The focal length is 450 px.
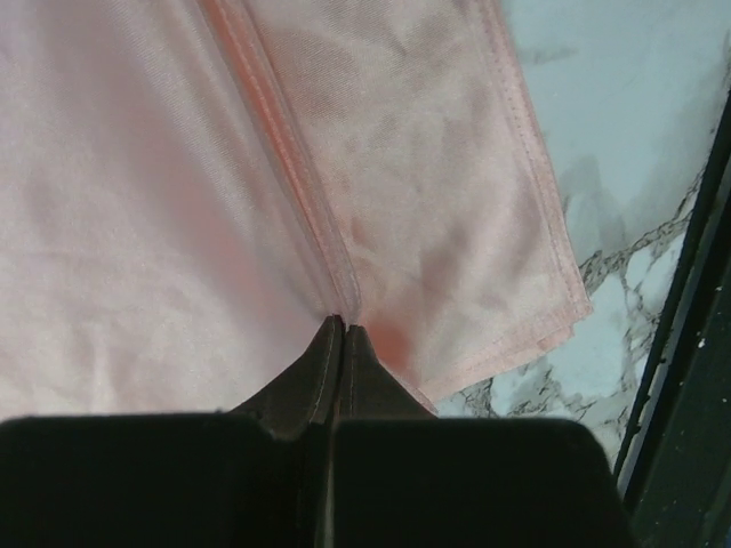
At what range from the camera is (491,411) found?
0.197 metres

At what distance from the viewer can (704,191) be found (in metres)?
0.176

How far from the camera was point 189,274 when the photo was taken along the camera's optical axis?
0.173 metres

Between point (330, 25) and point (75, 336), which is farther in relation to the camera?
point (75, 336)

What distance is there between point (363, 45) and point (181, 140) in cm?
7.0

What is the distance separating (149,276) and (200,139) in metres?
0.058

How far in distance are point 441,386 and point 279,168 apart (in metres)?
0.112

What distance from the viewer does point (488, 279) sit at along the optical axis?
7.01 inches

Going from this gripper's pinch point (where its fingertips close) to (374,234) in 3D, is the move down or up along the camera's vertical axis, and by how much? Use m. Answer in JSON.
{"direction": "up", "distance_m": 0.036}

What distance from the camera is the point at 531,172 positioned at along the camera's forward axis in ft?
0.542

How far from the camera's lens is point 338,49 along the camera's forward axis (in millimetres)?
148

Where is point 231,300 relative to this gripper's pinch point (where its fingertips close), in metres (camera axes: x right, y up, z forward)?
(-0.047, 0.010, 0.026)

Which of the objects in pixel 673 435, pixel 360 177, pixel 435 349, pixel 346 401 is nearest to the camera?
pixel 346 401

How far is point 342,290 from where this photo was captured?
178 millimetres

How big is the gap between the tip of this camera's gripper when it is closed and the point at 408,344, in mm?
45

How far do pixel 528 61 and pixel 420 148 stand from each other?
4.6cm

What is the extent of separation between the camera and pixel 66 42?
5.63 inches

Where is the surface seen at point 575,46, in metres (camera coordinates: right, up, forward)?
(0.071, 0.080, 0.153)

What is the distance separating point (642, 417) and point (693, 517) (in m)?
0.078

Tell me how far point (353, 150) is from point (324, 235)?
0.110ft

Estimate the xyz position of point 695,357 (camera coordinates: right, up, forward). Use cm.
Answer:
(14.9, -3.6, 20.2)

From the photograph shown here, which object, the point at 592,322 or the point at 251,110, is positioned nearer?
the point at 251,110

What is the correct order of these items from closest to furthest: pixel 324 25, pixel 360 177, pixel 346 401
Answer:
pixel 346 401 < pixel 324 25 < pixel 360 177

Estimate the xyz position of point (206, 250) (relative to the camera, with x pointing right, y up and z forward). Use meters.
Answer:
(-0.061, 0.011, 0.168)

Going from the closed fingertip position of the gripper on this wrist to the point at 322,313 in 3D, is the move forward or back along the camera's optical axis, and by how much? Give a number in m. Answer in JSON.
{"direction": "forward", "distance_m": 0.029}

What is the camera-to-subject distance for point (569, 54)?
153mm

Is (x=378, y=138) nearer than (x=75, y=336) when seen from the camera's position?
Yes
